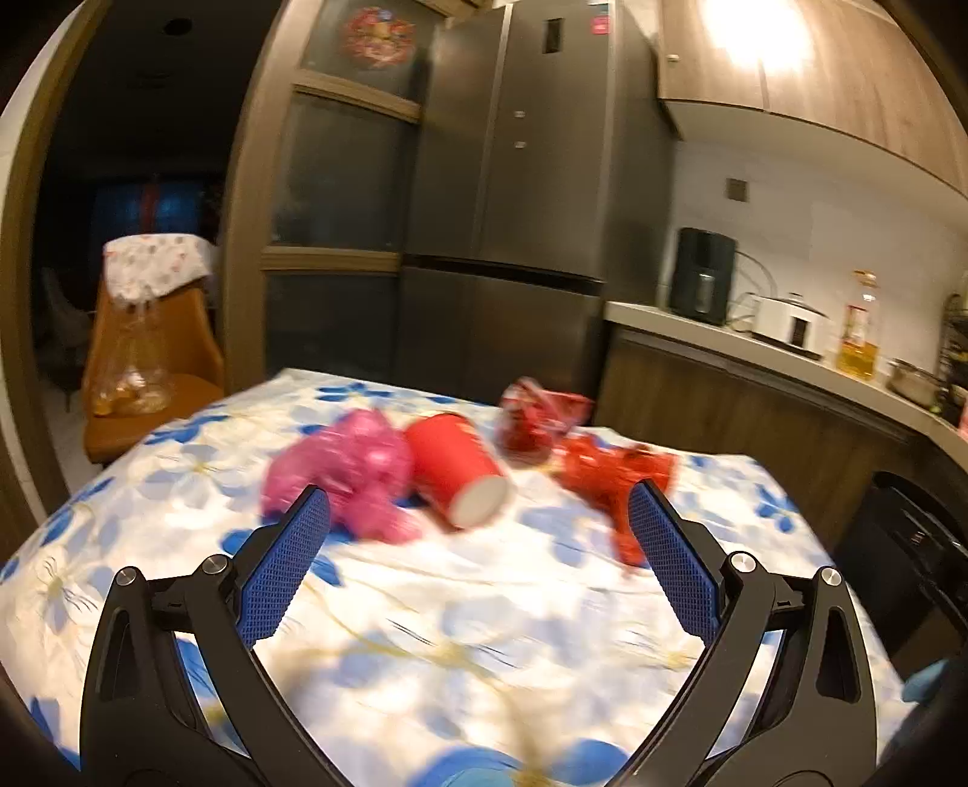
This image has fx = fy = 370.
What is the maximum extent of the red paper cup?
9.9 cm.
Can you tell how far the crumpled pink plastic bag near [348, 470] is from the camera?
22.2 cm.
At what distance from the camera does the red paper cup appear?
24.9 cm.
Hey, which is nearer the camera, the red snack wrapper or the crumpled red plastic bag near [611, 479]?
The crumpled red plastic bag.
